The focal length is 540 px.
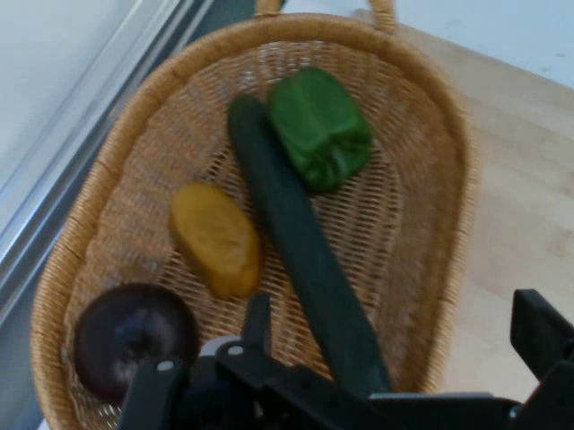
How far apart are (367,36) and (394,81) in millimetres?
41

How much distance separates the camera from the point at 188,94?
1.478ft

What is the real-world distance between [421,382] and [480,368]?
0.307 feet

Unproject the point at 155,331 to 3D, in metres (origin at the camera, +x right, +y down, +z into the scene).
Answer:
(-0.084, 0.075, 0.346)

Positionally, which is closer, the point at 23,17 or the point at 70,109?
the point at 23,17

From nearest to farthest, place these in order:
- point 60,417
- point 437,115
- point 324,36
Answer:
1. point 60,417
2. point 437,115
3. point 324,36

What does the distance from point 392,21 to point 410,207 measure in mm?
154

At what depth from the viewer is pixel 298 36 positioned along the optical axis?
444mm

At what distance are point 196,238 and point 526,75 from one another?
1.036ft

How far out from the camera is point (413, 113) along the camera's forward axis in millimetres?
424

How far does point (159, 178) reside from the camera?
0.44 m

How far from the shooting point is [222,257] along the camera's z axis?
370 mm

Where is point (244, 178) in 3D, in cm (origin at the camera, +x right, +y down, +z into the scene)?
(-3.3, -2.7, 41.3)

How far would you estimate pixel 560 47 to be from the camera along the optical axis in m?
0.48

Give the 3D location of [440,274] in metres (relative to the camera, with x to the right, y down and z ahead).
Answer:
(0.095, 0.037, 0.337)

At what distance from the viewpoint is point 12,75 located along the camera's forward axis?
48.7 cm

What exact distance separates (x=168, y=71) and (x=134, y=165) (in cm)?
8.0

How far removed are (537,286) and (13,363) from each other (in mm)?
411

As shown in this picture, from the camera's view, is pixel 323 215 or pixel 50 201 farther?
pixel 50 201

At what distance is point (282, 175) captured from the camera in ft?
1.28

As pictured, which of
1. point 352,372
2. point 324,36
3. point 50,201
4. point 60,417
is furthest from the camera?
point 50,201

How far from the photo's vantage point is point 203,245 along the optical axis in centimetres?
37.3

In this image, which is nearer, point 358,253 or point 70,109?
point 358,253
